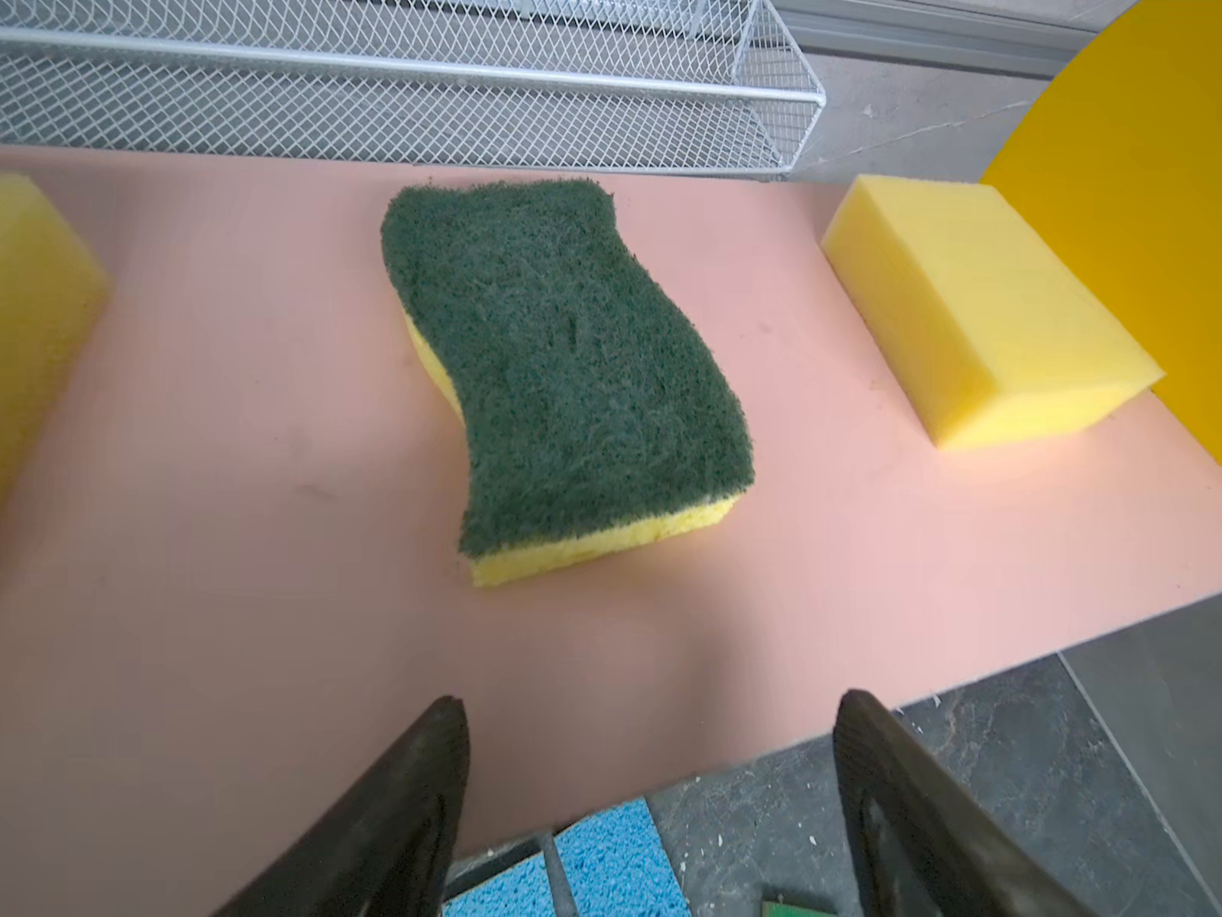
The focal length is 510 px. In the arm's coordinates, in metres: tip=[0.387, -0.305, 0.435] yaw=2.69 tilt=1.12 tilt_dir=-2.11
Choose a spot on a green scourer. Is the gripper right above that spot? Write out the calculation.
Green scourer: pixel (564, 357)
Spot straight below the gripper: (635, 746)
Gap right in the picture ≈ -0.023 m
Gap up in the picture ≈ 0.075 m
Picture right, in the arm's axes = (cos(yaw), sin(yaw)) = (cos(2.69), sin(2.69)) = (-0.900, 0.436)
Picture up, in the arm's axes = (-sin(yaw), cos(yaw)) = (-0.436, -0.900)
Move = gap right · picture right + gap up · picture up = -0.023 · (-0.900, 0.436) + 0.075 · (-0.436, -0.900) = (-0.012, -0.078) m
Goal = tip + move = (0.387, -0.305) + (-0.012, -0.078) = (0.375, -0.383) m
Distance to move = √((-0.012)² + (-0.078)²) = 0.079 m
Lined up (within 0.02 m)? 0.079 ≥ 0.02, so no
